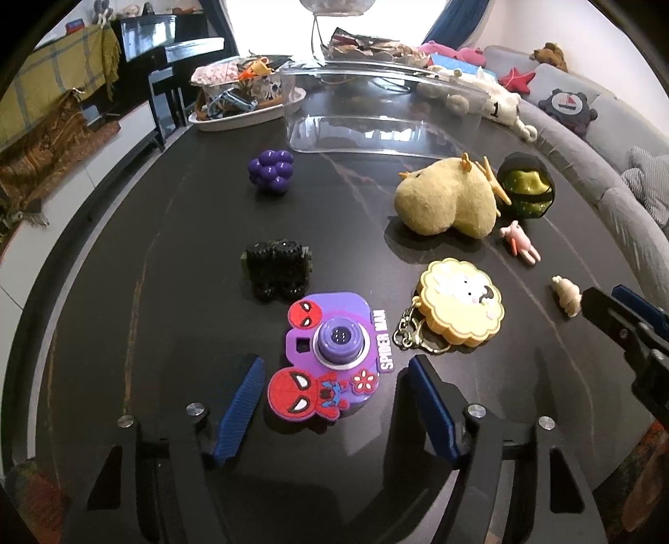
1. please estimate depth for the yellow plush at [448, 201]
0.149 m
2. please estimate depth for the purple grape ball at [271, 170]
0.182 m
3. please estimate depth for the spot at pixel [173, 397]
0.110 m
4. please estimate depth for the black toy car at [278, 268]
0.133 m
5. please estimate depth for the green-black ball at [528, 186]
0.160 m
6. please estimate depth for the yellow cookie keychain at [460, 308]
0.128 m
